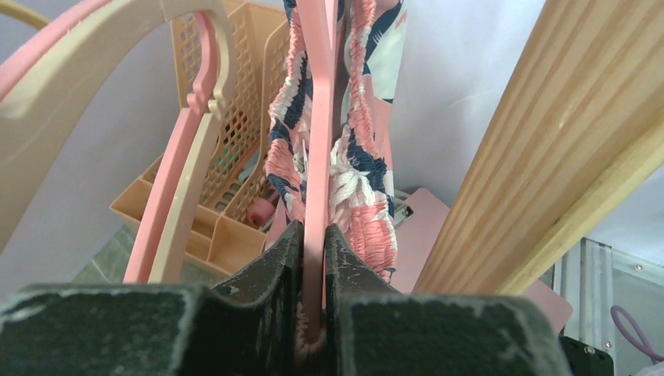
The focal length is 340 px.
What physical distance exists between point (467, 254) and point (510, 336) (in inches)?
5.05

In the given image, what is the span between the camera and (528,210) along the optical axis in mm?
109

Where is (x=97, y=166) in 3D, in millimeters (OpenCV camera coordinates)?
(-359, -37, 515)

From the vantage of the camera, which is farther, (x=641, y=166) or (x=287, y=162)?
(x=287, y=162)

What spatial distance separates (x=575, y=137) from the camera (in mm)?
89

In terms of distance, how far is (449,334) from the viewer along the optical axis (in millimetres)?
32

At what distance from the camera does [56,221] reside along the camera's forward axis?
486mm

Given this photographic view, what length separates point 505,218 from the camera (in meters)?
0.121

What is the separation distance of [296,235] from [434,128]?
470 millimetres

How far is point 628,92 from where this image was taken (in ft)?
0.248

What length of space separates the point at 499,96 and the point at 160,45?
0.523 metres

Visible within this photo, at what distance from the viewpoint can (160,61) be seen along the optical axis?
1.809 feet

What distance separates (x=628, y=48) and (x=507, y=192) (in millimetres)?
55

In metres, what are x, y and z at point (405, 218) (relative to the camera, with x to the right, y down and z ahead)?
(0.132, 0.050, 0.604)

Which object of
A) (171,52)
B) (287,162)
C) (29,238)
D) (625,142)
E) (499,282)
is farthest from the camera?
(171,52)

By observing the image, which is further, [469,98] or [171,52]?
[171,52]

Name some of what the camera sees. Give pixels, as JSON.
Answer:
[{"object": "pink hanger", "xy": [317, 117]}]

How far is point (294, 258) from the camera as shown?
0.104 m
